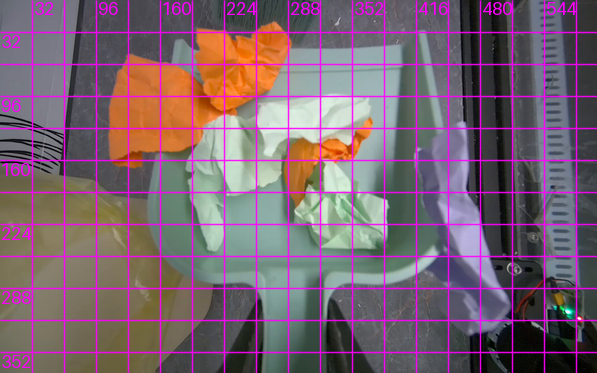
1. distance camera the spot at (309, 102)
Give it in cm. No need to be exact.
11
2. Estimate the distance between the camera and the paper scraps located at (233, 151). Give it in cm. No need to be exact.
12
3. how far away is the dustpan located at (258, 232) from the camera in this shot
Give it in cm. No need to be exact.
12
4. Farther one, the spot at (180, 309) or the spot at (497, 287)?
spot at (180, 309)
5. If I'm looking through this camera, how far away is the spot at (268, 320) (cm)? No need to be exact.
8
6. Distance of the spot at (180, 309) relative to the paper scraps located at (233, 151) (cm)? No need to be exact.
21
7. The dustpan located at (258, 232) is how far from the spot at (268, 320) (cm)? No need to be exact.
5
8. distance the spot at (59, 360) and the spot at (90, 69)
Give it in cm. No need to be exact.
52
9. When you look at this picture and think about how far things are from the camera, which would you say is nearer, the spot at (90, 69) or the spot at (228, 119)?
spot at (228, 119)
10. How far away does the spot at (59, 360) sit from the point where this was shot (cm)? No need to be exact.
12
